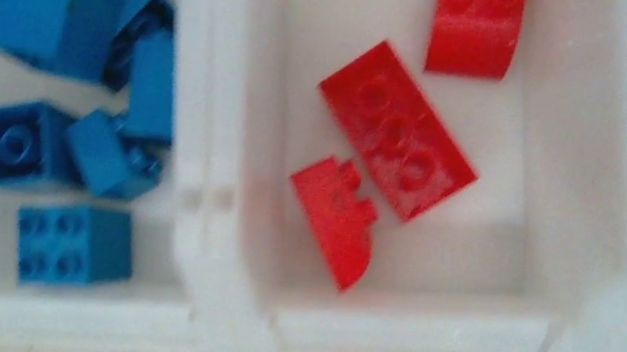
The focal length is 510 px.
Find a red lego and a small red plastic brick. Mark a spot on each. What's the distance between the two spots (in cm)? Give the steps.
Red lego: pixel (326, 186), depth ≈ 18.5 cm
Small red plastic brick: pixel (416, 163), depth ≈ 19.0 cm
Gap across the image ≈ 3.5 cm
Depth gap = 19.0 - 18.5 = 0.5 cm
Distance = √(gap across the image² + depth gap²) = √(3.5² + 0.5²) = 3.5 cm
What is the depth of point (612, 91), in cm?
13.7
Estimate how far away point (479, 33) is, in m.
0.19
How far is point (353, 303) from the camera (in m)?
0.18
